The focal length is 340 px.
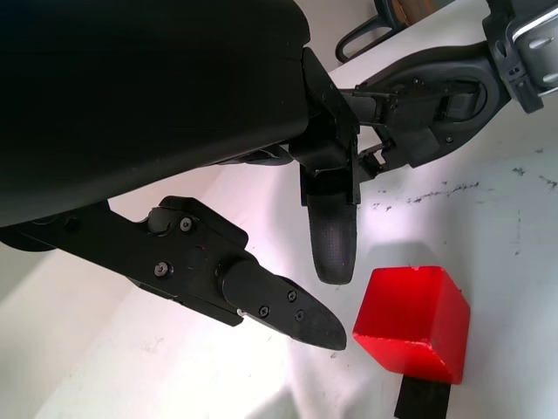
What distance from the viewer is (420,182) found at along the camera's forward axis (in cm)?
31.4

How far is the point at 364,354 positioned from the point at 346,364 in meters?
0.014

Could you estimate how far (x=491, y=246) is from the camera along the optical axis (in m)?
0.235

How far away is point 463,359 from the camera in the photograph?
19.8cm

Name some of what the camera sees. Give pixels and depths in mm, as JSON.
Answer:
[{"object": "red block", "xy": [414, 323], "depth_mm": 178}]

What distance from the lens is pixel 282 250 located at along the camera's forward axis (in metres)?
0.360

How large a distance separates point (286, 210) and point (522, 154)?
23.2 cm

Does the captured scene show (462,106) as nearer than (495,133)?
Yes

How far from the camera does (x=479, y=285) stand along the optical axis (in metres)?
0.222

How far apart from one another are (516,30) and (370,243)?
0.181 metres

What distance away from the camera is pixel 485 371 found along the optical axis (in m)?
0.189

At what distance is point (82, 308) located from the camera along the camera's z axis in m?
0.516

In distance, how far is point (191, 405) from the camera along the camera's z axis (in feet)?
0.965

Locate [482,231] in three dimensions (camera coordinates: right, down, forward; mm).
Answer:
(148, 17, 246)

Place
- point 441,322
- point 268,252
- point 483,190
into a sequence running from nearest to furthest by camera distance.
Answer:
1. point 441,322
2. point 483,190
3. point 268,252

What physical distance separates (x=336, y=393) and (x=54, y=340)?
0.464m

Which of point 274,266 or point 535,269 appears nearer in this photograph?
point 535,269

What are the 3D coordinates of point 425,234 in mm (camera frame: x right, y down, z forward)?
(118, 21, 273)
